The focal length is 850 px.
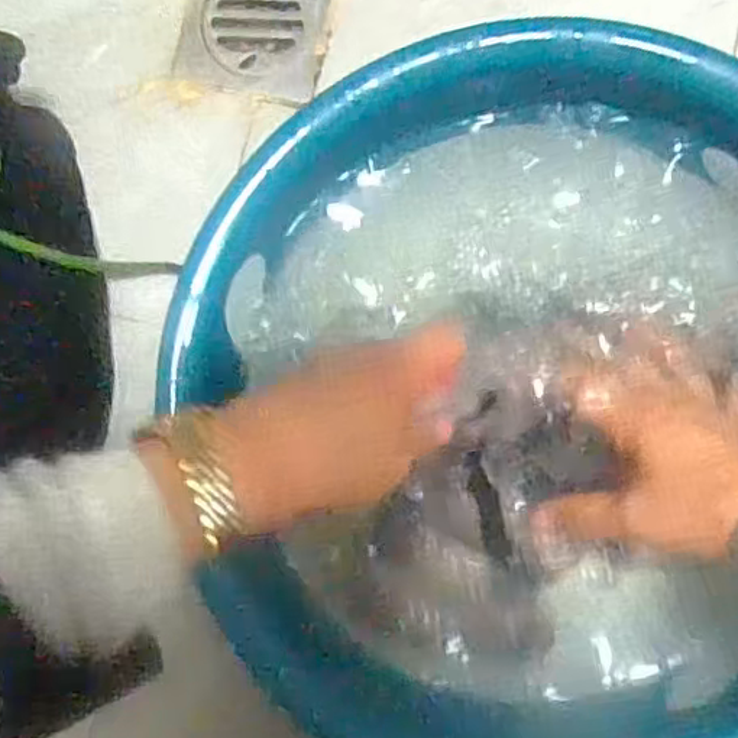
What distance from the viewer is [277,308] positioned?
462mm

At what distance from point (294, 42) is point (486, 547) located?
35.1 centimetres

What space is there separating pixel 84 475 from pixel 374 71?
0.26 meters

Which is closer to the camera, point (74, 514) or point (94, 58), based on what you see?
point (74, 514)

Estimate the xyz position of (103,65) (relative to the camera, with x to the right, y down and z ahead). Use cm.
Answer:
(-17.6, -20.1, 55.9)

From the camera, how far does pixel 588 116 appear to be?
17.96 inches

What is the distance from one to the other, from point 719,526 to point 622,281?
139mm

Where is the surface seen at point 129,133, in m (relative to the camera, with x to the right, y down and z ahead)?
(-0.160, -0.157, 0.564)

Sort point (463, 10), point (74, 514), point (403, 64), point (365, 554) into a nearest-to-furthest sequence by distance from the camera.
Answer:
point (74, 514), point (403, 64), point (365, 554), point (463, 10)

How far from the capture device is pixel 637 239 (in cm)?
44.9

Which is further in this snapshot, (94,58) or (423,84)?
(94,58)

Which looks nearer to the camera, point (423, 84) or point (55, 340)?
point (423, 84)

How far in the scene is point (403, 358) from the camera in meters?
0.36

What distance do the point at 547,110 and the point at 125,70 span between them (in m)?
0.29

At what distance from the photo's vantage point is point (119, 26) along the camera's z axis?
56.1cm

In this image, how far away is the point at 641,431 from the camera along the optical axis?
400 millimetres

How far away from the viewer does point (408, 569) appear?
1.549ft

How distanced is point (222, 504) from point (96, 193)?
0.35 m

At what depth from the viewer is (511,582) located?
47.0 cm

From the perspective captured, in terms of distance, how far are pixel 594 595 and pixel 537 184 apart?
8.82 inches

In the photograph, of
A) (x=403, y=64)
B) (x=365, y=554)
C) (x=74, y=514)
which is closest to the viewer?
(x=74, y=514)

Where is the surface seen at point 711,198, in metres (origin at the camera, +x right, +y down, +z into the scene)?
(0.181, -0.090, 0.453)

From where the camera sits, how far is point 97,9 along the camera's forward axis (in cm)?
56.0
